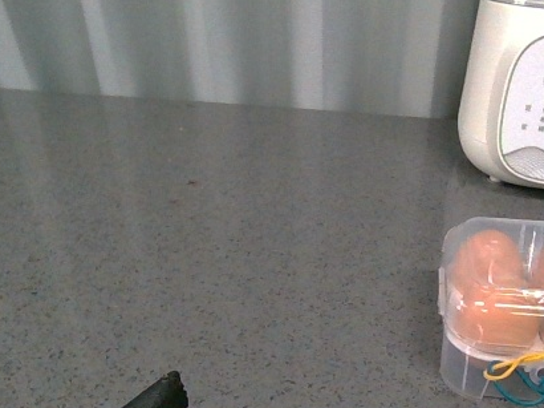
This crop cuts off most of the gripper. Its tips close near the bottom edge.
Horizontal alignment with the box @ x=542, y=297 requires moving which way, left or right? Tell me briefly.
Right, no doubt.
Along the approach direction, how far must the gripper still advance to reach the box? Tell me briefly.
Around 15.3cm to go.
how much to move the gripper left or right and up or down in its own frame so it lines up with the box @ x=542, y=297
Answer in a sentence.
It's 8.8cm right and 7.3cm down in the gripper's frame.
